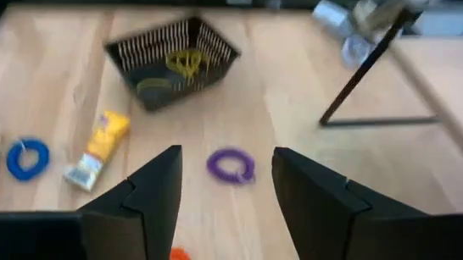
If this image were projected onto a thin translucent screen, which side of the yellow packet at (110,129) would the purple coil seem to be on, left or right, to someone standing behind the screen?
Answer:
Left
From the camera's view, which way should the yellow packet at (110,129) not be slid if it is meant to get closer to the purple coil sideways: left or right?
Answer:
Left
